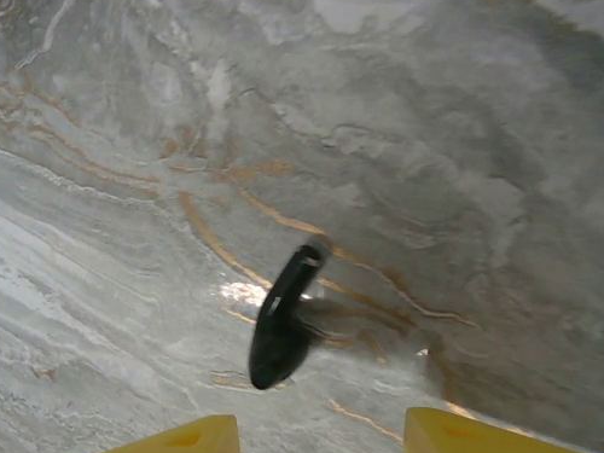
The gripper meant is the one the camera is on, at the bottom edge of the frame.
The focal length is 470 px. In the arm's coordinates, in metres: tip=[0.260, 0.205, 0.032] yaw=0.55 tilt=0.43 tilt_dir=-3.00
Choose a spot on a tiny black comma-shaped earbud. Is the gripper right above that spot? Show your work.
Tiny black comma-shaped earbud: at (285, 319)
Spot straight below the gripper: (352, 383)
Offset right in the image ≈ -0.015 m
Offset up in the image ≈ 0.015 m
Image right, in the arm's axes = (cos(yaw), sin(yaw)) = (cos(0.55), sin(0.55)) = (0.853, 0.523)
Image up, in the arm's axes = (-sin(yaw), cos(yaw)) = (-0.523, 0.853)
Move = offset right × image right + offset up × image up = -0.015 × (0.853, 0.523) + 0.015 × (-0.523, 0.853) = (-0.021, 0.005) m
Goal = tip + move = (0.260, 0.205) + (-0.021, 0.005) = (0.239, 0.210) m
Length of the move = √((-0.021)² + 0.005²) = 0.022 m
Lined up (within 0.02 m)? 0.022 ≥ 0.02, so no
